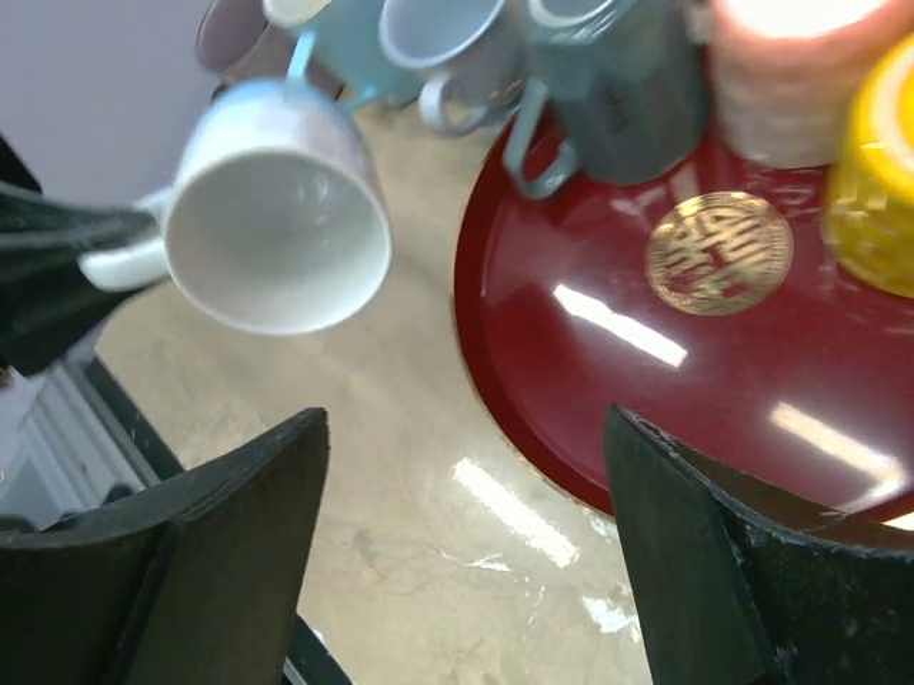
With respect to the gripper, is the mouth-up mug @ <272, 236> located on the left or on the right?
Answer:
Left.
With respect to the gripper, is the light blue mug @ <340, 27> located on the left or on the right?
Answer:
Left.
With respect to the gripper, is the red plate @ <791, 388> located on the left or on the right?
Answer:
Right.
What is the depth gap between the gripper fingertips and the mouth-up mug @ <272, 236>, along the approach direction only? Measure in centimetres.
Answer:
Approximately 12.5 centimetres.
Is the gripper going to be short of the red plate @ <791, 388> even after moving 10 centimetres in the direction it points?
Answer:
No.
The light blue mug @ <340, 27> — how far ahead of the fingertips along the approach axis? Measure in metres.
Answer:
Approximately 0.298 metres.
